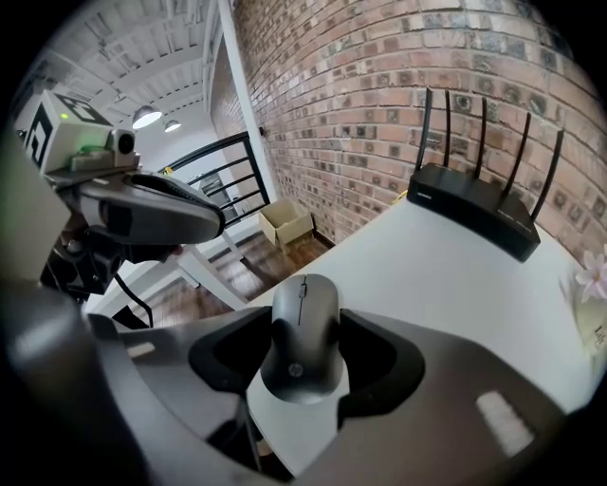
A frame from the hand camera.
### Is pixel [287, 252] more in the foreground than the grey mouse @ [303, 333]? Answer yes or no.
no

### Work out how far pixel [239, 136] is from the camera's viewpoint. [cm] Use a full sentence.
The z-distance from the camera to pixel [239, 136] is 103.2 cm.

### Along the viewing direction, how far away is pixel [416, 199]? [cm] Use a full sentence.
The camera is separated from pixel [416, 199] by 21.1 cm.

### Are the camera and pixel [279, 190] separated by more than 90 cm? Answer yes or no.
yes

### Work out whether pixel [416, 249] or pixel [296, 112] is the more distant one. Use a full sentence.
Of the pair pixel [416, 249] and pixel [296, 112], the one farther out is pixel [296, 112].

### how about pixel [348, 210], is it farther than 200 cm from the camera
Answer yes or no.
no

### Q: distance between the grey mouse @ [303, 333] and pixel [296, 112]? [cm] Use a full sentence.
The distance separating the grey mouse @ [303, 333] and pixel [296, 112] is roughly 99.9 cm.

